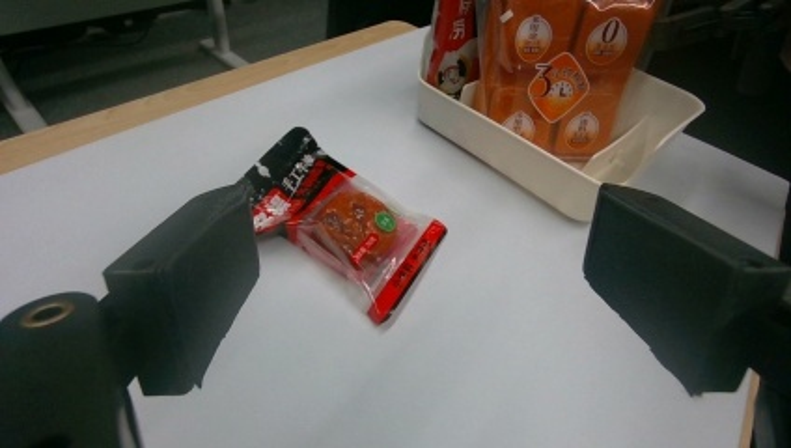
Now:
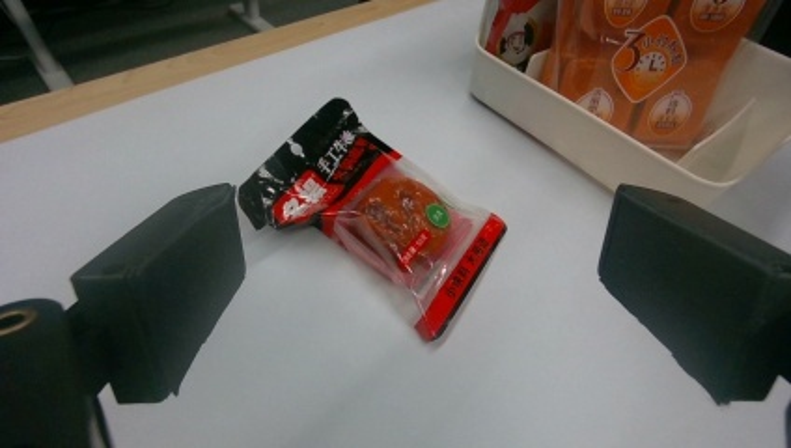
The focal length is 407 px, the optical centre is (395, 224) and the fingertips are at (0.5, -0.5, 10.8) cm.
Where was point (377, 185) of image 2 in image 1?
[334, 198]
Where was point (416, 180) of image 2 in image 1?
[368, 193]
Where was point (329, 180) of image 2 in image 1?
[292, 196]
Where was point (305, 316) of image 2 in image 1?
[274, 309]
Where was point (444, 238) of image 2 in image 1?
[391, 240]
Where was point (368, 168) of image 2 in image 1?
[326, 185]
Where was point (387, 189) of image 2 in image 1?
[342, 201]
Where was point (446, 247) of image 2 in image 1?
[393, 247]
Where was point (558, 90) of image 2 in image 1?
[487, 114]
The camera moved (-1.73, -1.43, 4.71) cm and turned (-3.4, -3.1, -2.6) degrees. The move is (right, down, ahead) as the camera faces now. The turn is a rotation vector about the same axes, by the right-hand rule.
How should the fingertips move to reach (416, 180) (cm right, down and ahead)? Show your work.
Match in image 1: (368, 193)
Lens distortion: small
Corrected for the turn = (368, 193) rotated by (3.4, 3.1, 2.6) degrees = (392, 168)
Disparity in x = 392 - 416 = -24 px
Pixels from centre = 392 - 395 = -3 px
Depth = (focal length * move right - pixels from centre * move ahead) / disparity = (407 * (-1.73) - (-3) * 4.71) / (-24) = (-704.11 - (-14.13)) / (-24) = -689.98 / (-24) = 28.7 cm
Right of the camera = (x - centre x) * depth / focal length = (416 - 395) * 28.7 / 407 = 1.5 cm
Down from the camera = (y - centre y) * depth / focal length = (180 - 224) * 28.7 / 407 = -3.1 cm
From the fingertips = (right, down, depth) - fingertips = (1.5, -3.1, 28.7) - (0.5, -0.5, 10.8) = (1.0, -2.6, 17.9) cm
Between the fingers? no
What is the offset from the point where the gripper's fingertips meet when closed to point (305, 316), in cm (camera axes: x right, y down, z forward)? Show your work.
Match in image 1: (274, 309)
Lens distortion: small
Corrected for the turn = (274, 309) rotated by (3.4, 3.1, 2.6) degrees = (296, 278)
Disparity in y = 278 - 316 = -38 px
Pixels from centre = 278 - 224 = 54 px
Depth = (focal length * move down - pixels from centre * move ahead) / disparity = (407 * (-1.43) - 54 * 4.71) / (-38) = (-582.01 - 254.34) / (-38) = -836.35 / (-38) = 22.0 cm
Right of the camera = (x - centre x) * depth / focal length = (305 - 395) * 22.0 / 407 = -4.9 cm
Down from the camera = (y - centre y) * depth / focal length = (316 - 224) * 22.0 / 407 = 5.0 cm
From the fingertips = (right, down, depth) - fingertips = (-4.9, 5.0, 22.0) - (0.5, -0.5, 10.8) = (-5.4, 5.5, 11.2) cm
Between the fingers? no
